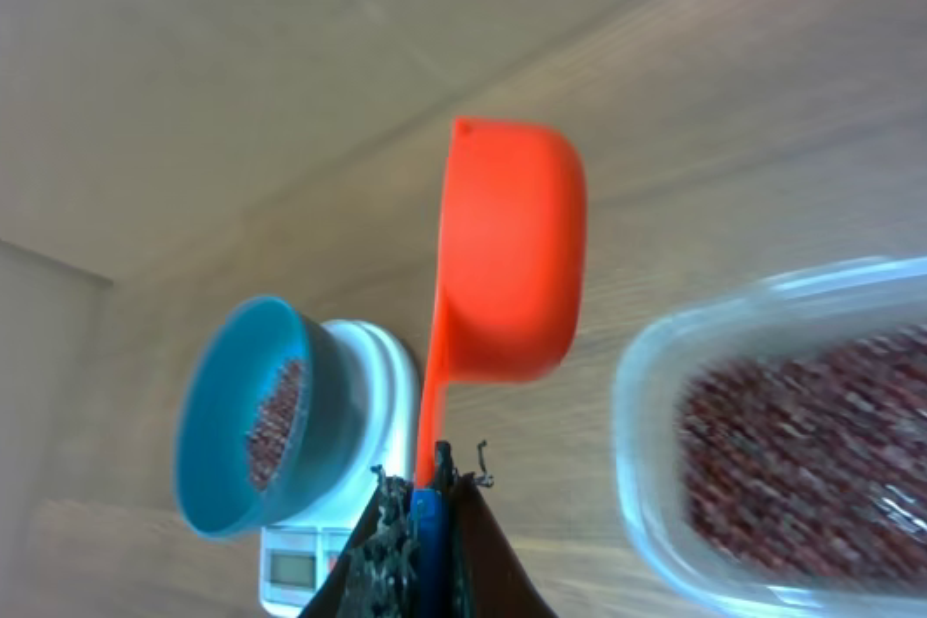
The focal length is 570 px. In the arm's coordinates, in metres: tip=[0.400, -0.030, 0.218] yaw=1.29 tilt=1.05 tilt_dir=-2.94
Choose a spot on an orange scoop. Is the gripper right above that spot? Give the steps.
Orange scoop: at (512, 199)
Going straight down, the gripper lands at: (739, 548)
Error right in the picture ≈ 0.016 m (as if seen from straight overhead; perspective puts the point's pixel left of the landing spot)
Error up in the picture ≈ 0.056 m
Picture right, in the arm's axes = (cos(yaw), sin(yaw)) = (cos(1.29), sin(1.29)) = (0.277, 0.961)
Picture up, in the arm's axes = (-sin(yaw), cos(yaw)) = (-0.961, 0.277)
Move = error right · picture right + error up · picture up = 0.016 · (0.277, 0.961) + 0.056 · (-0.961, 0.277) = (-0.049, 0.031) m
New position = tip + move = (0.400, -0.030) + (-0.049, 0.031) = (0.351, 0.001) m
Distance to move = √((-0.049)² + 0.031²) = 0.058 m
Lined up (within 0.02 m)? 0.058 ≥ 0.02, so no
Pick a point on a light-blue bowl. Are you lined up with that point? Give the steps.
Light-blue bowl: at (267, 337)
Going straight down, the gripper lands at: (739, 548)
Error right in the picture ≈ -0.316 m
Error up in the picture ≈ 0.163 m
Picture right, in the arm's axes = (cos(yaw), sin(yaw)) = (cos(1.29), sin(1.29)) = (0.277, 0.961)
Picture up, in the arm's axes = (-sin(yaw), cos(yaw)) = (-0.961, 0.277)
Move = error right · picture right + error up · picture up = -0.316 · (0.277, 0.961) + 0.163 · (-0.961, 0.277) = (-0.244, -0.259) m
New position = tip + move = (0.400, -0.030) + (-0.244, -0.259) = (0.156, -0.289) m
Distance to move = √((-0.244)² + (-0.259)²) = 0.356 m
Lined up (within 0.02 m)? 0.356 ≥ 0.02, so no
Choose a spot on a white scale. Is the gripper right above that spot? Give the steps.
White scale: at (302, 542)
Going straight down, the gripper lands at: (739, 548)
Error right in the picture ≈ -0.311 m
Error up in the picture ≈ 0.011 m
Picture right, in the arm's axes = (cos(yaw), sin(yaw)) = (cos(1.29), sin(1.29)) = (0.277, 0.961)
Picture up, in the arm's axes = (-sin(yaw), cos(yaw)) = (-0.961, 0.277)
Move = error right · picture right + error up · picture up = -0.311 · (0.277, 0.961) + 0.011 · (-0.961, 0.277) = (-0.097, -0.296) m
New position = tip + move = (0.400, -0.030) + (-0.097, -0.296) = (0.303, -0.326) m
Distance to move = √((-0.097)² + (-0.296)²) = 0.311 m
Lined up (within 0.02 m)? 0.311 ≥ 0.02, so no
